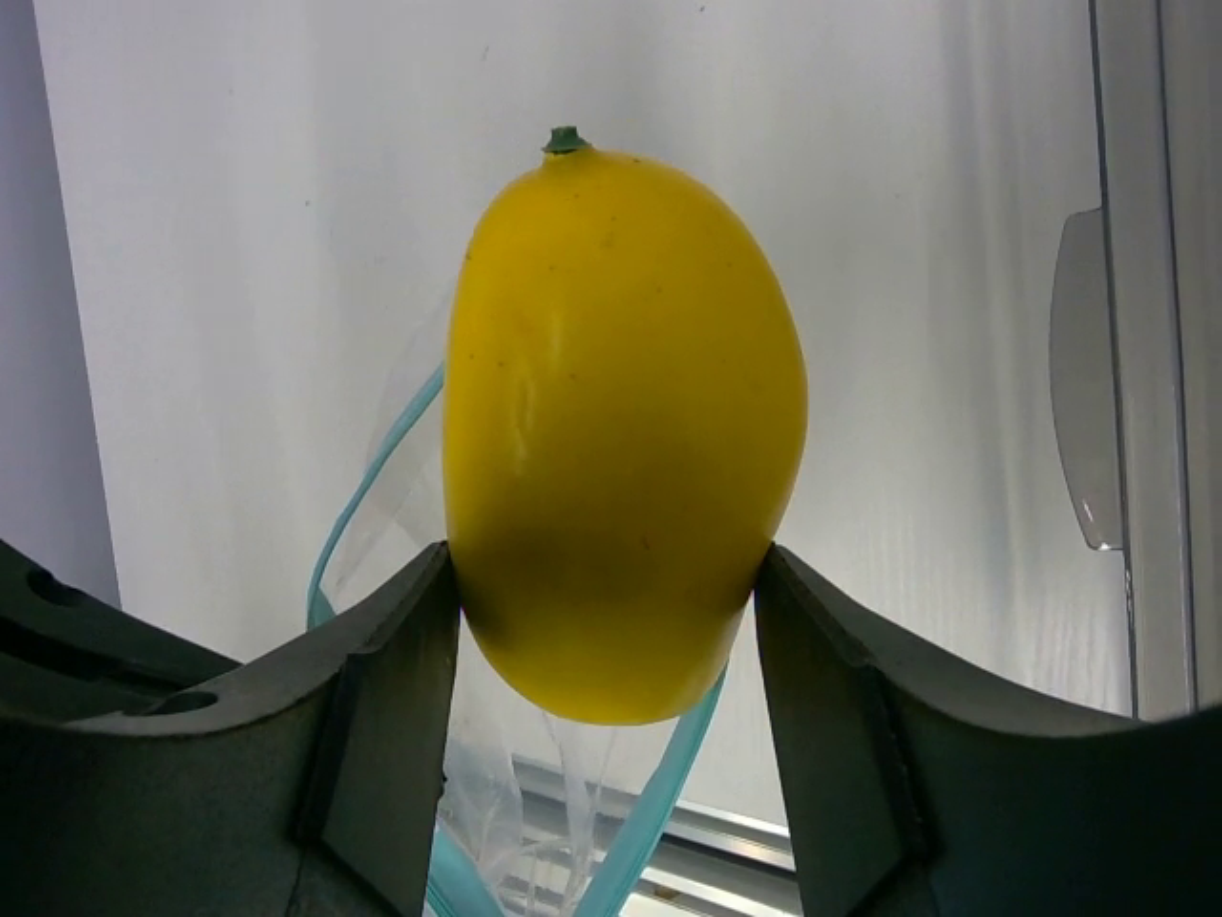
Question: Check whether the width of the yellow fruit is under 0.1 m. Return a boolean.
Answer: True

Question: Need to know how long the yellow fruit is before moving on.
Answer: 0.095 m.

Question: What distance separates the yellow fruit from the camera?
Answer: 0.108 m.

